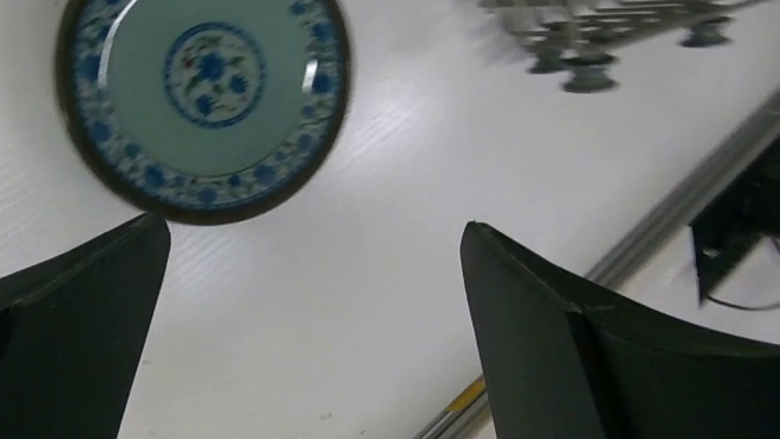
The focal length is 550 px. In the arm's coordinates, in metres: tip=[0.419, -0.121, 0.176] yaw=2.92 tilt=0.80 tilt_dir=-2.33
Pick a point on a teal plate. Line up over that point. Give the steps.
Teal plate: at (203, 53)
Where the gripper would land: (183, 143)
Gap right in the image: about 0.011 m
Gap up in the image: about 0.045 m
Image right, in the arm's axes = (cos(yaw), sin(yaw)) = (cos(2.92), sin(2.92)) = (-0.976, 0.220)
Image up, in the arm's axes = (-sin(yaw), cos(yaw)) = (-0.220, -0.976)
Move = gap right * image right + gap up * image up = 0.011 * (-0.976, 0.220) + 0.045 * (-0.220, -0.976) = (-0.021, -0.042) m
New position = tip + move = (0.419, -0.121) + (-0.021, -0.042) = (0.398, -0.163) m
Distance to move = sqrt((-0.021)^2 + (-0.042)^2) = 0.047 m
Already lined up (within 0.02 m)? 0.047 >= 0.02, so no
